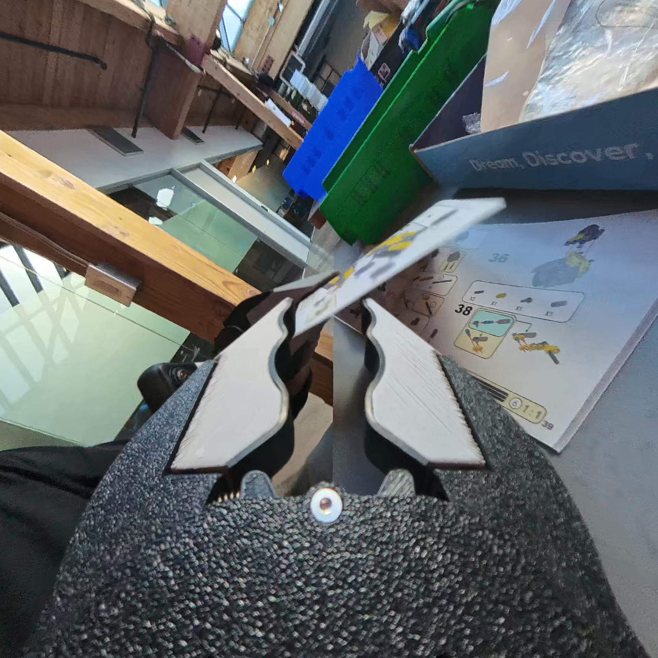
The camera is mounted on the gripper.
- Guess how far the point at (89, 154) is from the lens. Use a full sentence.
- The camera sees the point at (89, 154) at a depth of 303.4 cm.
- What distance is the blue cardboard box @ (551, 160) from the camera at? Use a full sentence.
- The blue cardboard box @ (551, 160) appears at a camera distance of 15.9 cm.
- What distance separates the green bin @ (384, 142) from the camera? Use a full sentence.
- The green bin @ (384, 142) is at a depth of 34.6 cm.
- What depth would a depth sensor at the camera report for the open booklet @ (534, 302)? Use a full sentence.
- Seen from the camera, the open booklet @ (534, 302) lies at a depth of 16.1 cm.
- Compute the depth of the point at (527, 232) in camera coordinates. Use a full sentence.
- The photo places the point at (527, 232) at a depth of 19.2 cm.
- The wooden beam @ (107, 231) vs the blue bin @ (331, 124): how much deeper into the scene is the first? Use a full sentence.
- The wooden beam @ (107, 231) is more remote from the camera than the blue bin @ (331, 124) by 9.7 cm.
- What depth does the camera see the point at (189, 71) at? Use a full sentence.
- The distance between the lens and the point at (189, 71) is 405.8 cm.
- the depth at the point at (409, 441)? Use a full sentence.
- The point at (409, 441) sits 6.7 cm from the camera.
